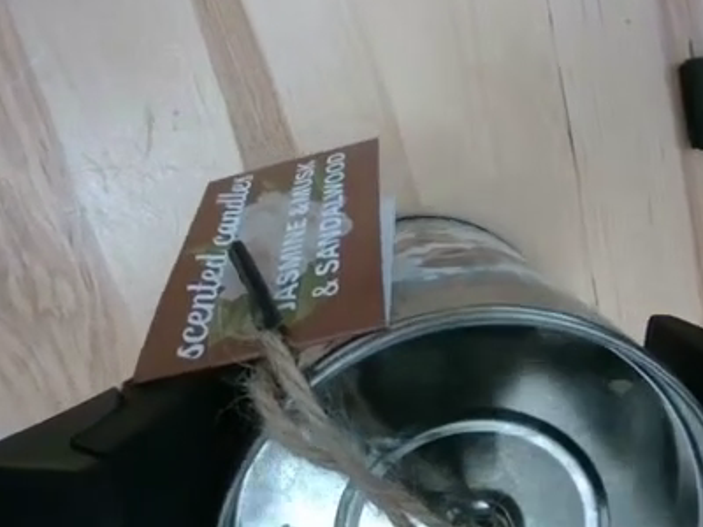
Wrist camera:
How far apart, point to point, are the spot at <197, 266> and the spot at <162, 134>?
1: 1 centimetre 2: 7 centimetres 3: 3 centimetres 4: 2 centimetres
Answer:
2
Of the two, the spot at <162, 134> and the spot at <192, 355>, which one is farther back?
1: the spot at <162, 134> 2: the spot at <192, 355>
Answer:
1
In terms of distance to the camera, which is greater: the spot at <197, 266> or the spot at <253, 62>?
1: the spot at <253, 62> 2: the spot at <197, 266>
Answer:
1
